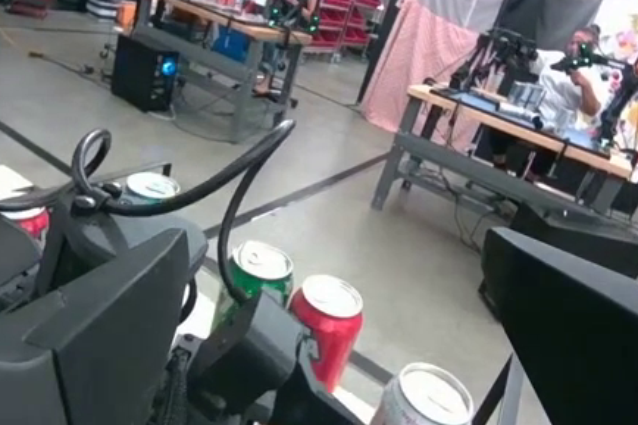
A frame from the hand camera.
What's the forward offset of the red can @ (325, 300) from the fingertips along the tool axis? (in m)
0.252 m
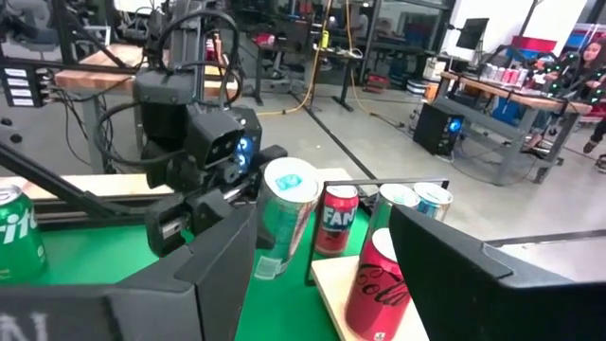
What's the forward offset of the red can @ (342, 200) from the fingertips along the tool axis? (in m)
0.343 m
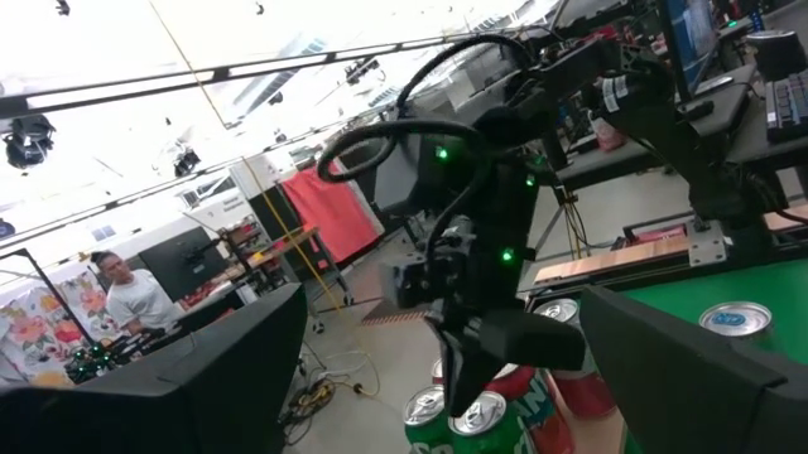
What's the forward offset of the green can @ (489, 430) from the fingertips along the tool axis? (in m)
0.170 m
